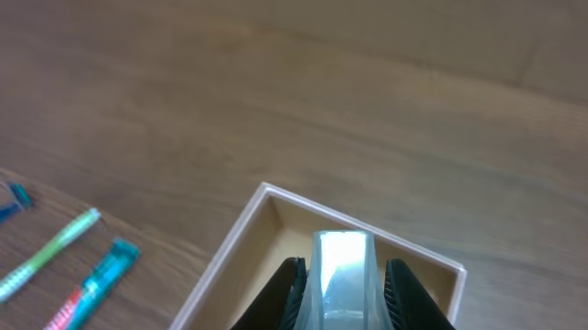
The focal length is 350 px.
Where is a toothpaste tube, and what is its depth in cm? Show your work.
Position in the image: (87, 297)
Edges: (76, 290), (96, 307)
Apparent size = √((96 - 76)² + (307 - 290)²) = 26 px
True size ≈ 2.8 cm
Depth = focal length × true size / apparent size = 350 × 2.8 / 26 = 37.7 cm
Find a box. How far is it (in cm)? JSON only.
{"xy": [270, 235], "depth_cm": 36.9}
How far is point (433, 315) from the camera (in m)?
0.06
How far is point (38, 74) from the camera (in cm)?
55.8
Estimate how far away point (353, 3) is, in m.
0.49
